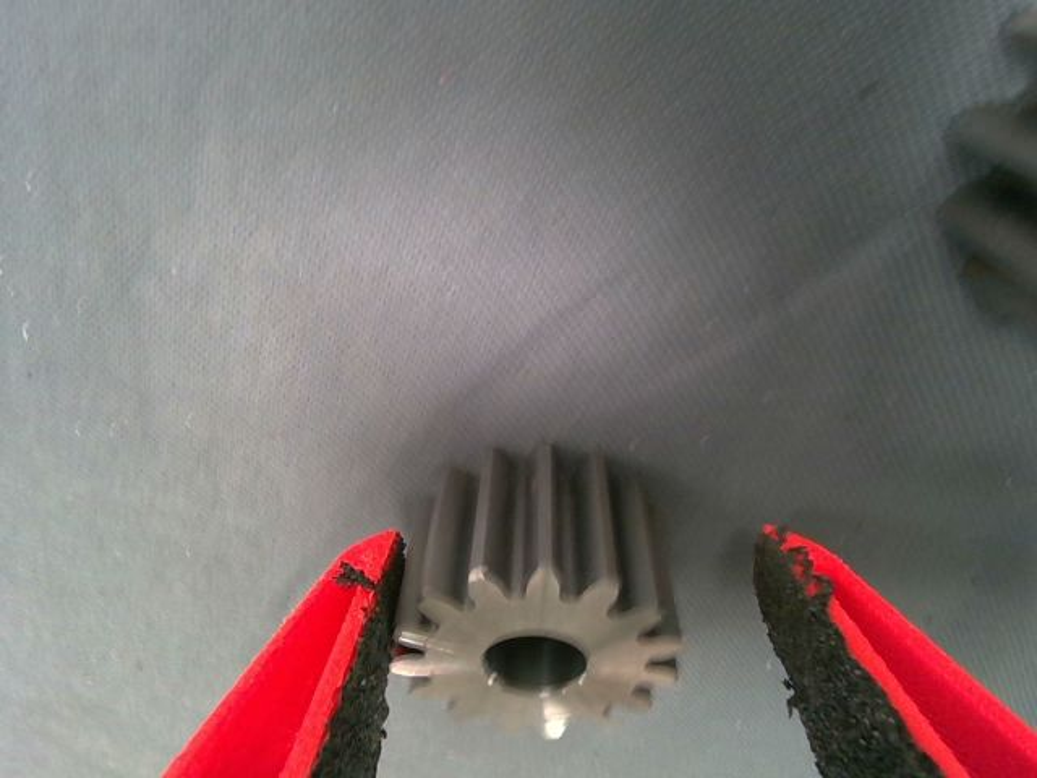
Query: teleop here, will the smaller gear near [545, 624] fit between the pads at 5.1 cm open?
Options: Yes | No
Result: Yes
